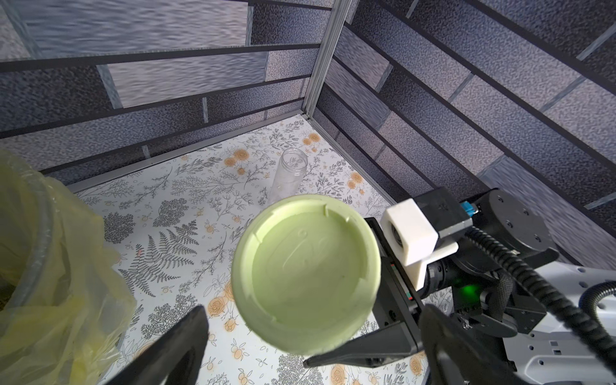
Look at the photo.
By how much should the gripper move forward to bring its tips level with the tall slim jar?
12.6 inches.
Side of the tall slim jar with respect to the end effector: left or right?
Left.
